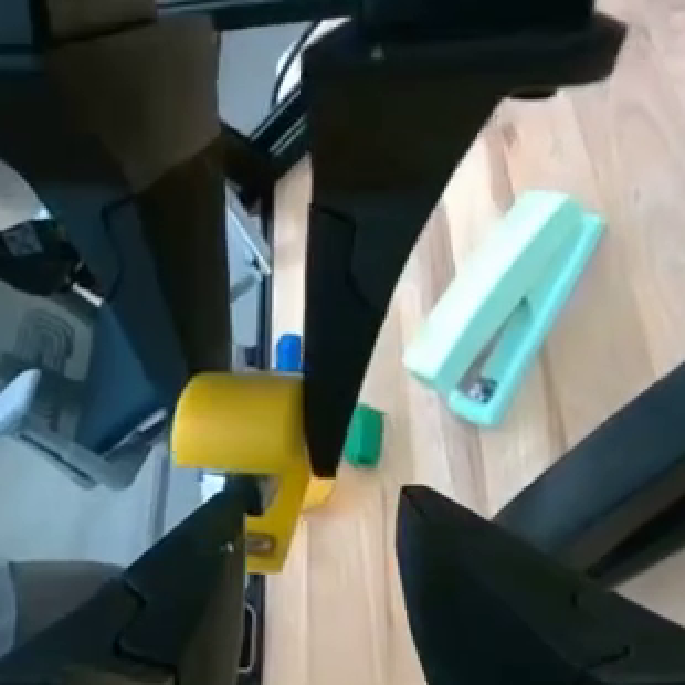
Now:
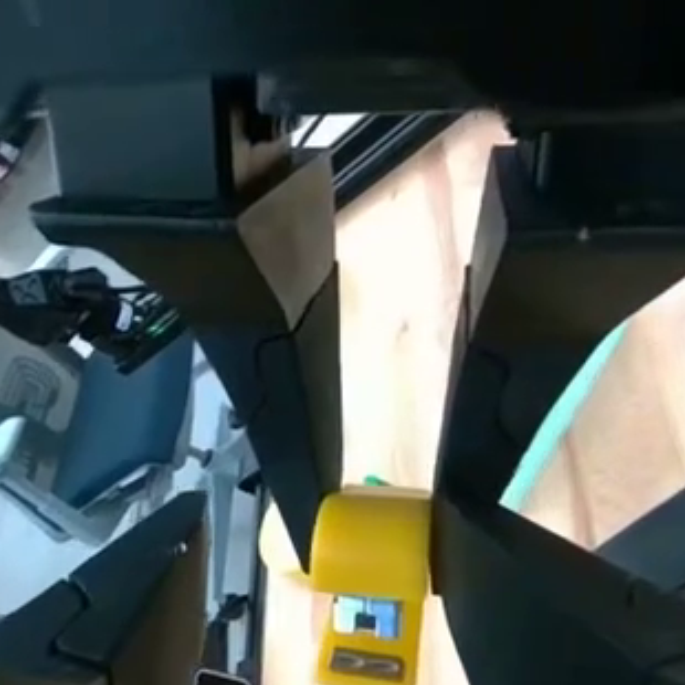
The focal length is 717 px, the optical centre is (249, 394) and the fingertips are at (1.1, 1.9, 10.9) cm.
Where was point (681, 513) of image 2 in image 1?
[638, 418]
